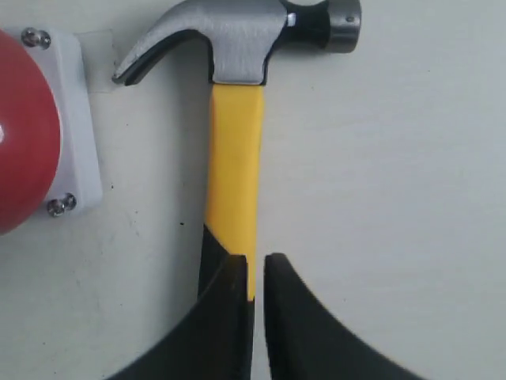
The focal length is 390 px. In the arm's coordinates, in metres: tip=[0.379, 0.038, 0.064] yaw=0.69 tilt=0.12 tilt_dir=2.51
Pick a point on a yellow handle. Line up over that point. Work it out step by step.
Yellow handle: pixel (235, 158)
Going straight down, the gripper lands at: (257, 212)
Error right in the image ≈ -0.011 m
Error up in the image ≈ 0.026 m
Image right, in the arm's axes = (cos(yaw), sin(yaw)) = (cos(0.69), sin(0.69)) = (0.771, 0.637)
Image up, in the arm's axes = (-sin(yaw), cos(yaw)) = (-0.637, 0.771)
Move = error right * image right + error up * image up = -0.011 * (0.771, 0.637) + 0.026 * (-0.637, 0.771) = (-0.025, 0.013) m
New position = tip + move = (0.379, 0.038) + (-0.025, 0.013) = (0.354, 0.051) m
Length of the move = sqrt((-0.025)^2 + 0.013^2) = 0.028 m
Lined up already (within 0.02 m)? 0.028 >= 0.02, so no
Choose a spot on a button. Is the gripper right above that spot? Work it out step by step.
Button: pixel (24, 142)
Going straight down, the gripper lands at: (257, 212)
Error right in the image ≈ -0.089 m
Error up in the image ≈ 0.036 m
Image right, in the arm's axes = (cos(yaw), sin(yaw)) = (cos(0.69), sin(0.69)) = (0.771, 0.637)
Image up, in the arm's axes = (-sin(yaw), cos(yaw)) = (-0.637, 0.771)
Move = error right * image right + error up * image up = -0.089 * (0.771, 0.637) + 0.036 * (-0.637, 0.771) = (-0.092, -0.029) m
New position = tip + move = (0.379, 0.038) + (-0.092, -0.029) = (0.287, 0.009) m
Length of the move = sqrt((-0.092)^2 + (-0.029)^2) = 0.096 m
Lined up (within 0.02 m)? 0.096 >= 0.02, so no
